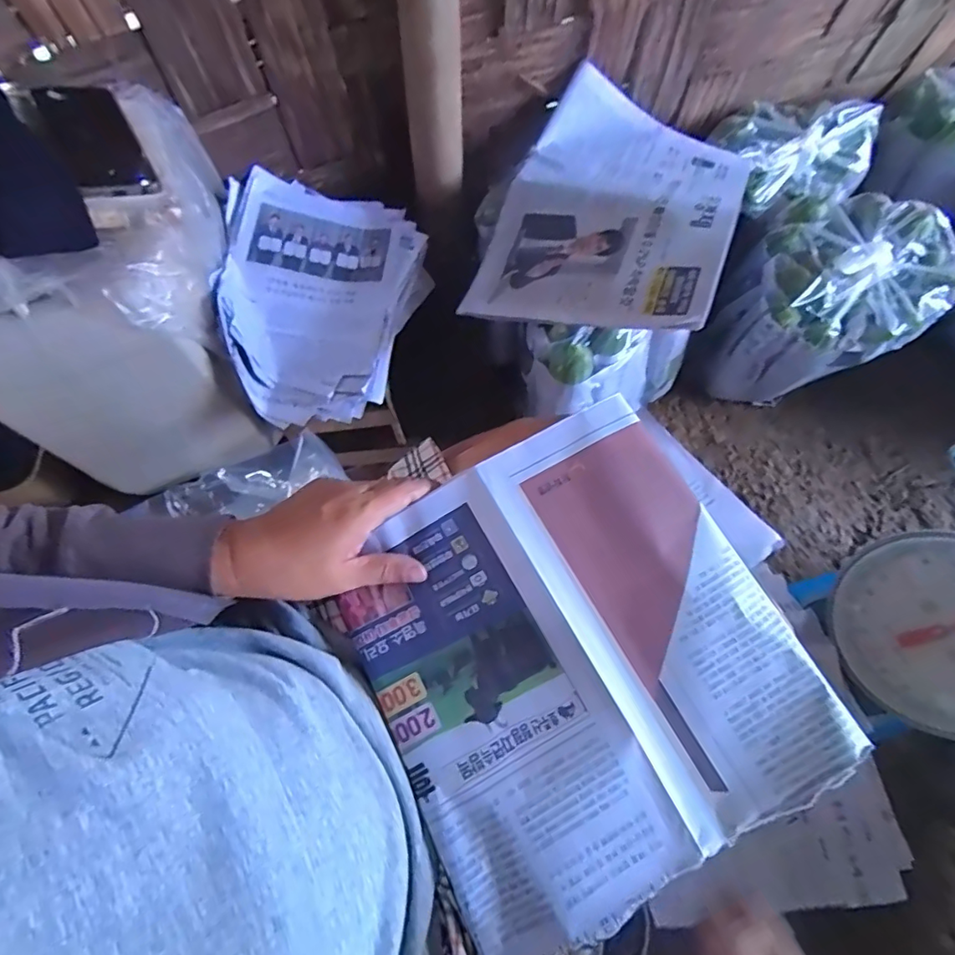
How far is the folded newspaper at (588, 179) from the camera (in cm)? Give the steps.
Edges: (588, 60), (480, 318)
True span ~ 33.1 cm
Span in pixels = sqrt((588 - 480)**2 + (318 - 60)**2) = 280 px
Focal length ~ 540 px
Depth = focal length * true span / span in pixels = 540 * 33.1 / 280 = 63.8 cm
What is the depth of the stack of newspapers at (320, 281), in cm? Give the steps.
Edges: (276, 176), (278, 428)
True span ~ 31.0 cm
Span in pixels = sqrt((278 - 276)**2 + (428 - 176)**2) = 252 px
Depth = focal length * true span / span in pixels = 540 * 31.0 / 252 = 66.4 cm
